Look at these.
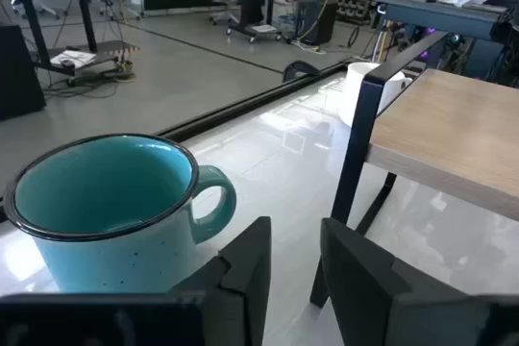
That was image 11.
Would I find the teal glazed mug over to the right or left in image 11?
left

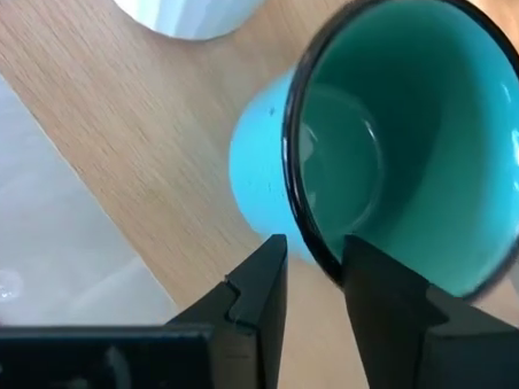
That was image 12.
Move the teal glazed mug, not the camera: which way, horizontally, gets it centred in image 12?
left

